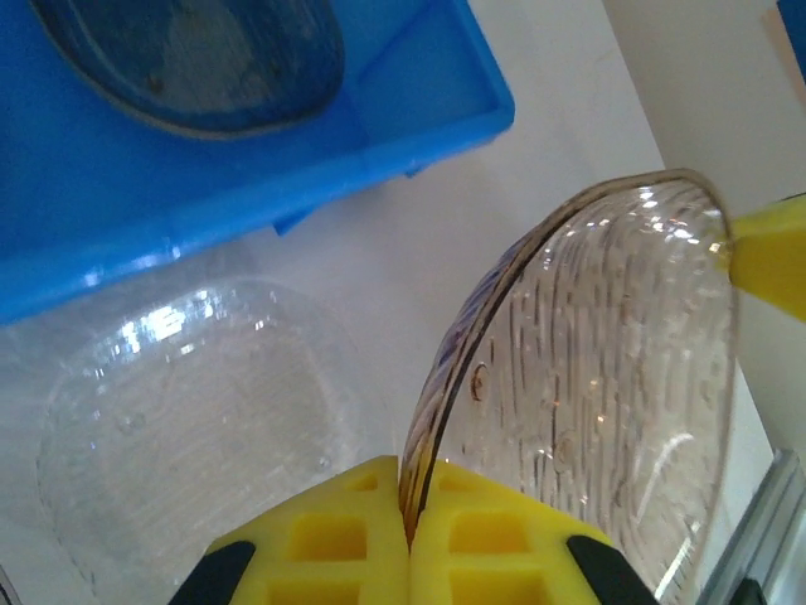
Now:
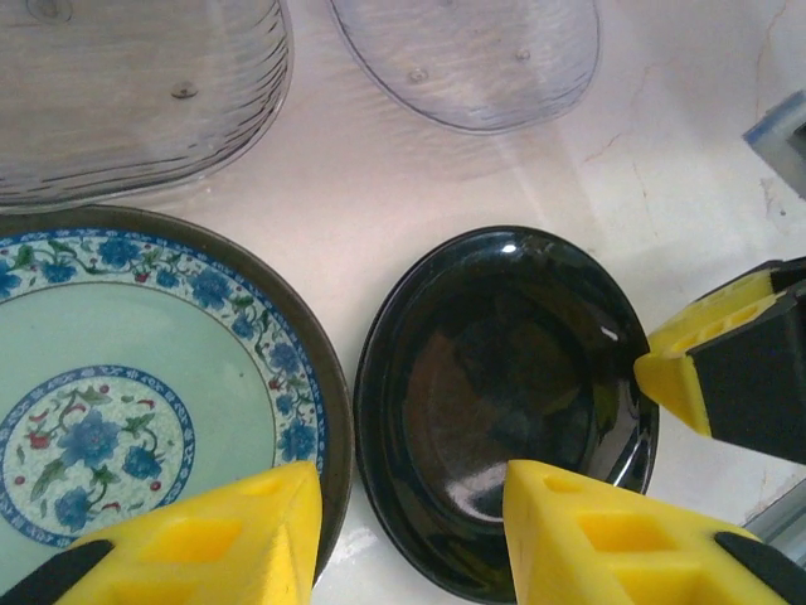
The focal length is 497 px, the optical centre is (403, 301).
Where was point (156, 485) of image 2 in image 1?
out of view
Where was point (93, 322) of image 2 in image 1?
out of view
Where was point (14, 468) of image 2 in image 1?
out of view
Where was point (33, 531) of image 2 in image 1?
out of view
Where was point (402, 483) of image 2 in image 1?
out of view
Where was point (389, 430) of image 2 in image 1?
out of view
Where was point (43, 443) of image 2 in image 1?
out of view
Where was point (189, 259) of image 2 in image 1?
out of view
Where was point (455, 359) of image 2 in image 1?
out of view
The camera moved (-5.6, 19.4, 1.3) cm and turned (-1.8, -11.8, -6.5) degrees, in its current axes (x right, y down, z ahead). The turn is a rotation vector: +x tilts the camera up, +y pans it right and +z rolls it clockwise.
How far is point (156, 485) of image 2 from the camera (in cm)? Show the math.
In image 1: out of view, so can't triangulate
Estimated depth: about 15.3 cm
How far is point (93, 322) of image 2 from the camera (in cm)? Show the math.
In image 1: out of view, so can't triangulate
Estimated depth: about 15.1 cm
